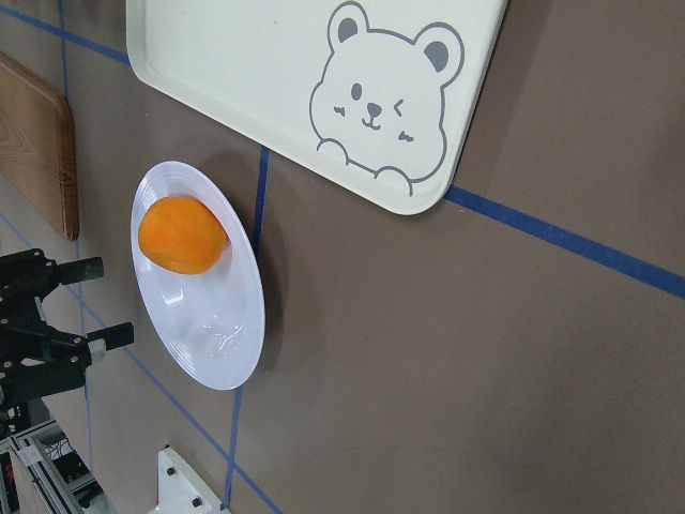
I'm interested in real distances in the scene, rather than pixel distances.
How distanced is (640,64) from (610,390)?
0.539 feet

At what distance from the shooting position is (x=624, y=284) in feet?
0.81

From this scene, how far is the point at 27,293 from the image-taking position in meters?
0.42

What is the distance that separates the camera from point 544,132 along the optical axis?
256mm

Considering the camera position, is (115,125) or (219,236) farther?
(115,125)

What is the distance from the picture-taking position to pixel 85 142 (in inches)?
25.20

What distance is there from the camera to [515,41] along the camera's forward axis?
0.839ft

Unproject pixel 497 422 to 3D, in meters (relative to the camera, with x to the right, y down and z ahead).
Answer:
(0.099, 0.107, 0.317)

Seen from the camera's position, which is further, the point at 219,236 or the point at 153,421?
the point at 153,421

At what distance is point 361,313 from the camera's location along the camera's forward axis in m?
0.38

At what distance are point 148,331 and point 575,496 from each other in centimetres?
52.8

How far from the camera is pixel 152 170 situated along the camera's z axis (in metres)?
0.47

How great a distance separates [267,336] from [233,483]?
229mm

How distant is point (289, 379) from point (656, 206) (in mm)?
331

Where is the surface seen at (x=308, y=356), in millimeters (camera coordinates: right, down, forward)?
(-30, 88, 431)

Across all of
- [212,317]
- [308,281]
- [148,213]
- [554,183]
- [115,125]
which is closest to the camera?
[554,183]

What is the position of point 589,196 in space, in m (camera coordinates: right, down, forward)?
(0.124, -0.030, 0.249)

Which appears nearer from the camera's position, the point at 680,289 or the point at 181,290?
the point at 680,289

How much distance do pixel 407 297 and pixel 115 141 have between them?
0.43m

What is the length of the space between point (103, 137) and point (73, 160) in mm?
108

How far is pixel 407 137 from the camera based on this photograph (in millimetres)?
310

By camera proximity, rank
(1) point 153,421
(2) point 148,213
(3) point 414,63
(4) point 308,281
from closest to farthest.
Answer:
(3) point 414,63 → (4) point 308,281 → (2) point 148,213 → (1) point 153,421

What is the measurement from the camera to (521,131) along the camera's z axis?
0.26 meters
